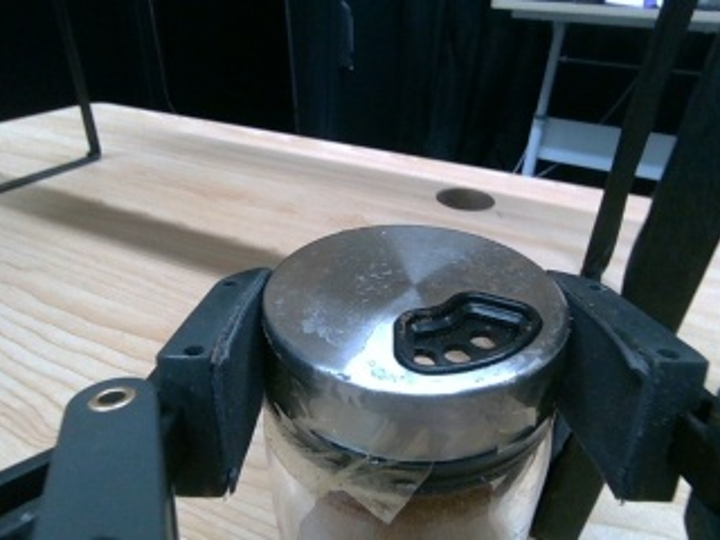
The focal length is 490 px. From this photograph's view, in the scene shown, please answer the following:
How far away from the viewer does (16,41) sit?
1.16 m

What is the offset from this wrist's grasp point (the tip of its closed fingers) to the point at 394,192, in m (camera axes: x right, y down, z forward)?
(0.021, -0.074, 0.314)

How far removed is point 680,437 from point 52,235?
0.38 metres

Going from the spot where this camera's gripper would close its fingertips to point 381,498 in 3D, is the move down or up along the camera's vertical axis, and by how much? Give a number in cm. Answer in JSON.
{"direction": "down", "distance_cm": 2.4}

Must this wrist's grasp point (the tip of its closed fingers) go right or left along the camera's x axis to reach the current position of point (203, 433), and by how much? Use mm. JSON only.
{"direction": "left", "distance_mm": 31}

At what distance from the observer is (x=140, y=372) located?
8.97 inches

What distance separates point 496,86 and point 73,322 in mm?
1933

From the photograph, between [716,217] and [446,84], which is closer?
[716,217]

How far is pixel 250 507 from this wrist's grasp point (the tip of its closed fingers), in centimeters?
10.9

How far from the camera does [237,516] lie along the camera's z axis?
0.17 metres

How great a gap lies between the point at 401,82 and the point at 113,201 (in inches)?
73.90

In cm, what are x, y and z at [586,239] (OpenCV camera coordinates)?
(16.7, -2.2, 35.8)

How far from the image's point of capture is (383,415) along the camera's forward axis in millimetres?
61

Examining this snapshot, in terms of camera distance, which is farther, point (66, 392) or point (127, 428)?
point (66, 392)

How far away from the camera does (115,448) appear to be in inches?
2.10

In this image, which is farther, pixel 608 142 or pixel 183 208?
pixel 608 142

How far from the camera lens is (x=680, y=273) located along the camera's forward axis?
103mm

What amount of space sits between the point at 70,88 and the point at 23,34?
0.516ft

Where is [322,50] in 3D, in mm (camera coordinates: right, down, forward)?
(-110, -660, 1467)

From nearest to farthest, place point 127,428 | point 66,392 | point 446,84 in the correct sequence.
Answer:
point 127,428
point 66,392
point 446,84

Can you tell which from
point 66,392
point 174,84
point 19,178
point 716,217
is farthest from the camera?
point 174,84

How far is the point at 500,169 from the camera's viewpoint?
2020 mm

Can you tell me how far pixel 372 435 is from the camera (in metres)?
0.06

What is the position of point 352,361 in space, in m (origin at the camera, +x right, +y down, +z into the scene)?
(-0.001, 0.012, 0.064)

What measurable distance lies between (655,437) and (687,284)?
5.3cm

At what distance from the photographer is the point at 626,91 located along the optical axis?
1.62 metres

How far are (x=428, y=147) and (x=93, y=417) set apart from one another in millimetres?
2175
